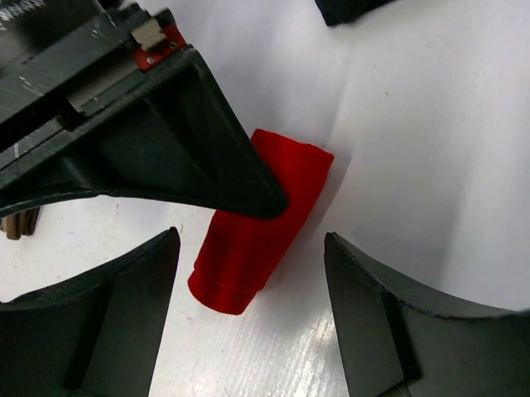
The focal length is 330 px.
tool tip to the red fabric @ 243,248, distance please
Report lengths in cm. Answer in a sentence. The red fabric @ 243,248 lies roughly 1.0 cm from the fingertips.
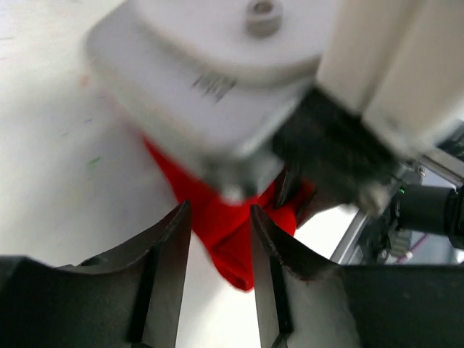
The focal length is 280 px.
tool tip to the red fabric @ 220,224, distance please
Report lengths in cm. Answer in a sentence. The red fabric @ 220,224 lies roughly 2.5 cm from the fingertips.
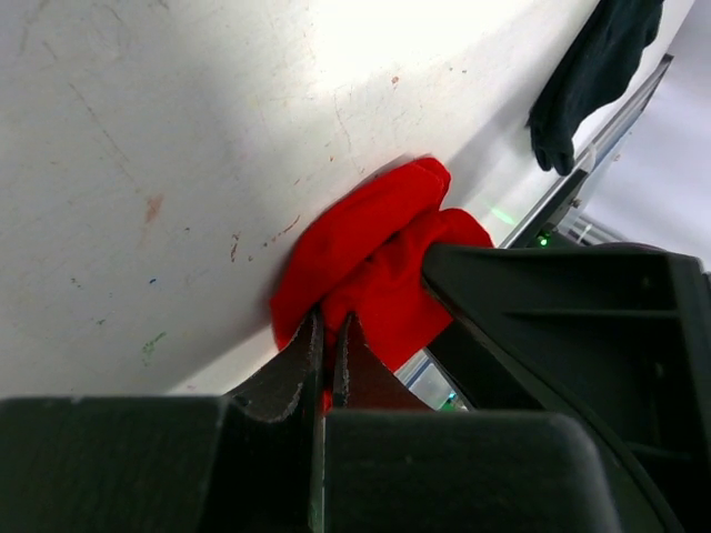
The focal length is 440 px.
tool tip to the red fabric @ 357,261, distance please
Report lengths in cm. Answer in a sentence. The red fabric @ 357,261 lies roughly 2.4 cm from the fingertips.
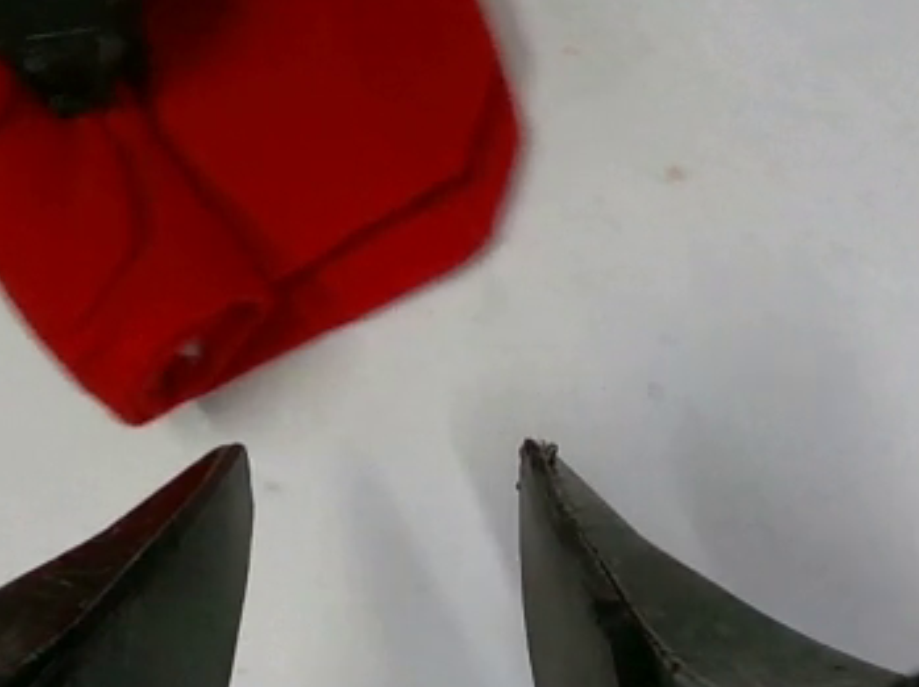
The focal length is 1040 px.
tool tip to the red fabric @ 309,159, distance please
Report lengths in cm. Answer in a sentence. The red fabric @ 309,159 lies roughly 6.6 cm from the fingertips.
